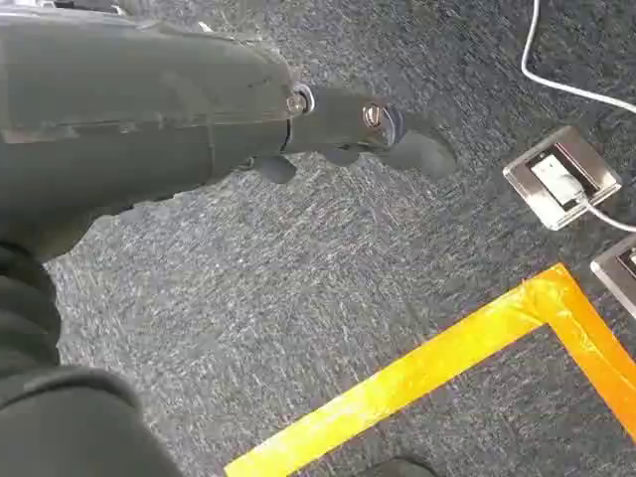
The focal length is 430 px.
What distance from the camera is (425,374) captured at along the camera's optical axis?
57.0 cm

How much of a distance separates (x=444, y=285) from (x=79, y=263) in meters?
0.67

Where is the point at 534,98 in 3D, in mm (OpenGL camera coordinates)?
(301, 194, -575)

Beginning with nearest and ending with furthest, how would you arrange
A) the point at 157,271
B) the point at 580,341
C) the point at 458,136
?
the point at 580,341
the point at 458,136
the point at 157,271

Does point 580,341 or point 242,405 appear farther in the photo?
point 242,405

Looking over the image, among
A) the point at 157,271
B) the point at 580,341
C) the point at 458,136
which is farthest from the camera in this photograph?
the point at 157,271

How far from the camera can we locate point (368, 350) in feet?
1.98

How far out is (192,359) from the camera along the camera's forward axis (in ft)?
2.32

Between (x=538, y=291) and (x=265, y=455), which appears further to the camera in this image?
(x=265, y=455)

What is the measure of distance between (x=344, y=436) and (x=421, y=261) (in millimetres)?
271

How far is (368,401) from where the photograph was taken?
593mm

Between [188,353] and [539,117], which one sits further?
[188,353]

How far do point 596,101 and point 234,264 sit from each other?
1.903 feet

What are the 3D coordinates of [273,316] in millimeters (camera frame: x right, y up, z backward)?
(-68, -121, -666)

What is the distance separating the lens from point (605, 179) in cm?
52.2

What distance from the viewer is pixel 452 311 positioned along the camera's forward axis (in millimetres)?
569

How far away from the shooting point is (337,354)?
620 mm

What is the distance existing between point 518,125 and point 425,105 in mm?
135

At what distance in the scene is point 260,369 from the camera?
661mm

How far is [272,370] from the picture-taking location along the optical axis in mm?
653

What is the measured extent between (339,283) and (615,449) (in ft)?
1.31

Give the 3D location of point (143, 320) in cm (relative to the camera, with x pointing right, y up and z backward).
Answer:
(-30.2, -14.3, -75.4)

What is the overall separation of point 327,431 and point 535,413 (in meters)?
0.28
